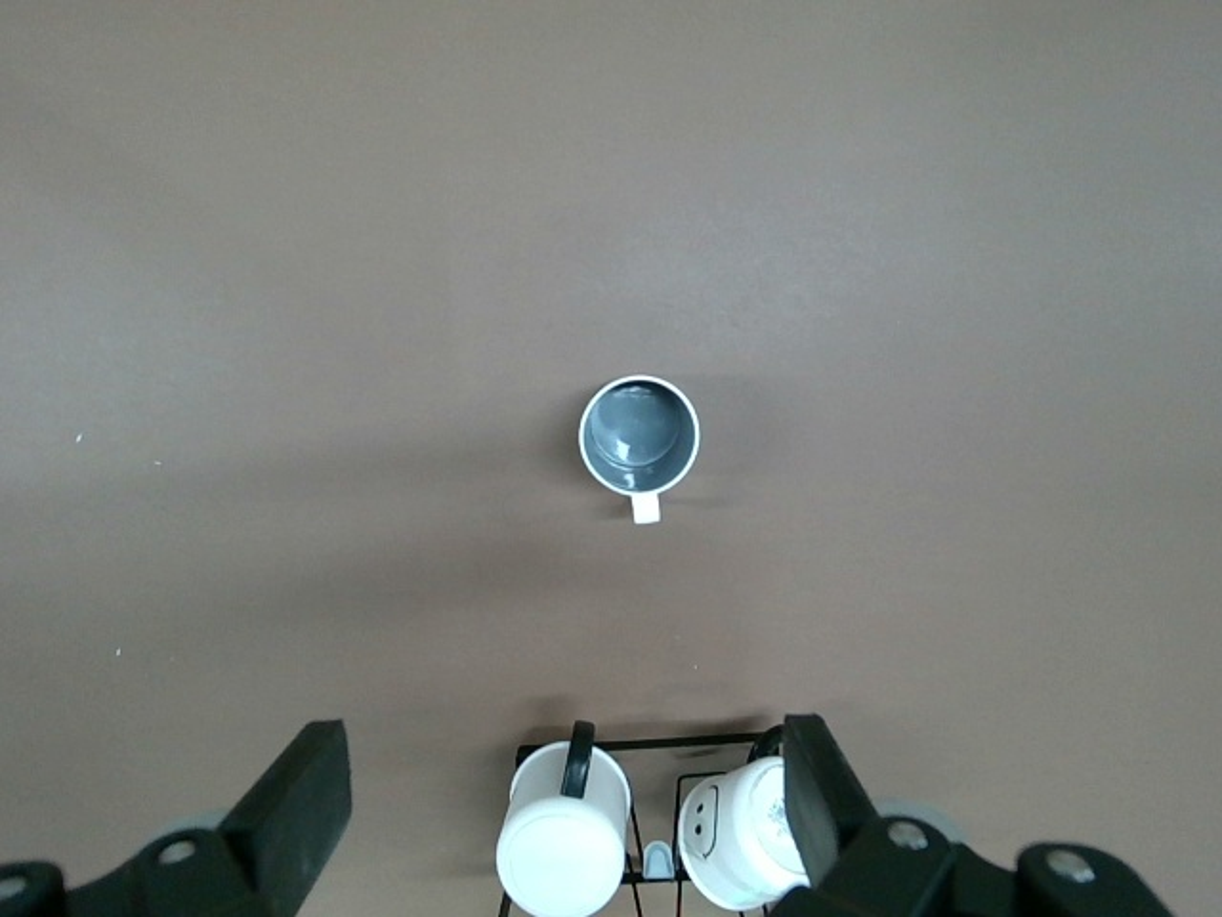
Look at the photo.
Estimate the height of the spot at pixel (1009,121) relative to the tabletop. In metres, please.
0.000 metres
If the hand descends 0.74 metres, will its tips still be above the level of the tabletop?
no
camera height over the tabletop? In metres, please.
0.591 metres
